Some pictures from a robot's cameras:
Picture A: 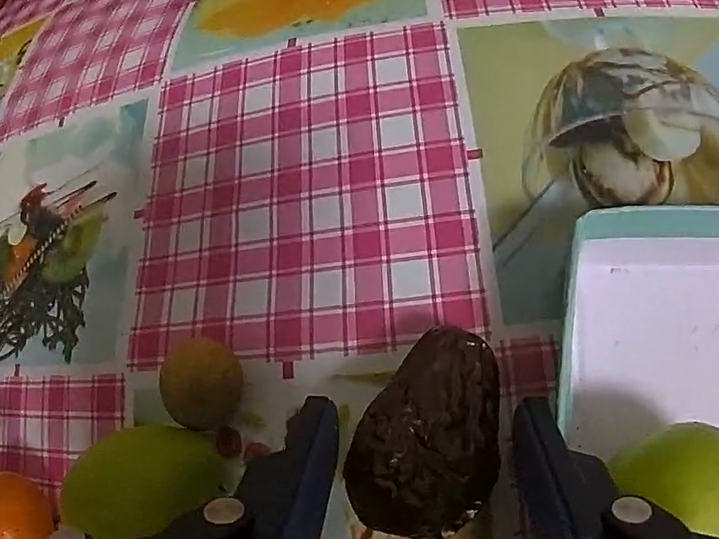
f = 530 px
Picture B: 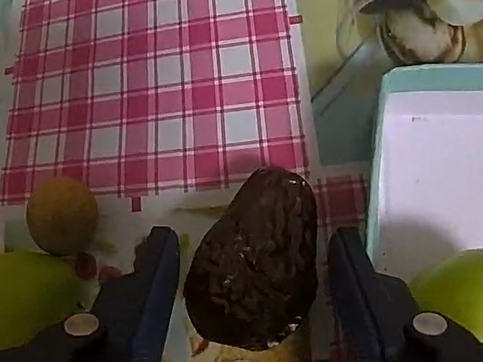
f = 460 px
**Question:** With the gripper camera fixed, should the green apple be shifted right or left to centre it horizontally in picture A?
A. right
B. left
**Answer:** B

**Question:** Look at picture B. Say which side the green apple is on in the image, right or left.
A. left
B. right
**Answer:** B

